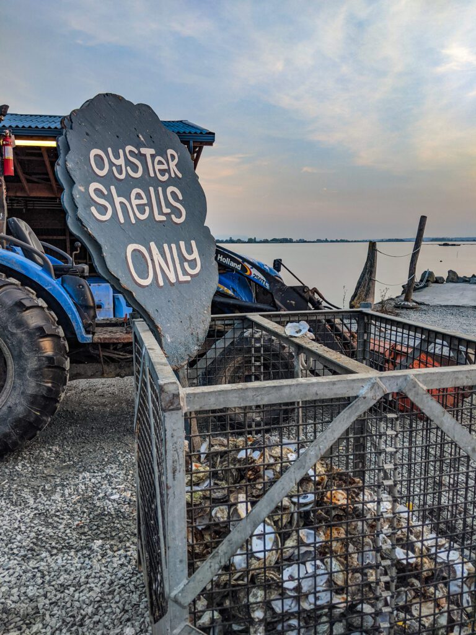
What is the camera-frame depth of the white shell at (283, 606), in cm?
176.7
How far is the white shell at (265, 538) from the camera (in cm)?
181.6
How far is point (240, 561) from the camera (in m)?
1.871
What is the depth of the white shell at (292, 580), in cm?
174.7
